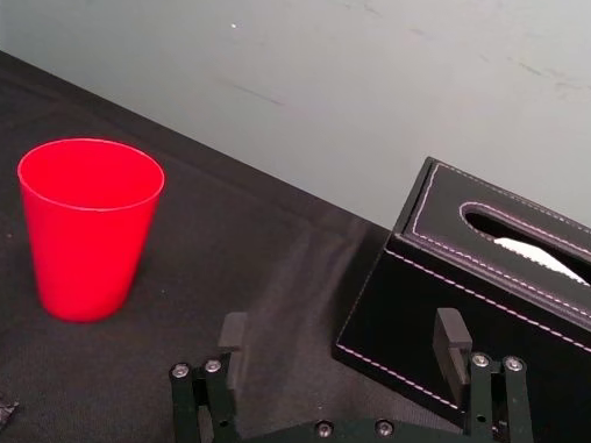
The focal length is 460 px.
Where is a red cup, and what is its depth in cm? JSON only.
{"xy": [90, 228], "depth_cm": 20.1}
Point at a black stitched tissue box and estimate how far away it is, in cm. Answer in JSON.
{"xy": [519, 312], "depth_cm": 21.7}
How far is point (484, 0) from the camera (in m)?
0.57
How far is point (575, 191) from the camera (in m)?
0.63
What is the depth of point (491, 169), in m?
0.65
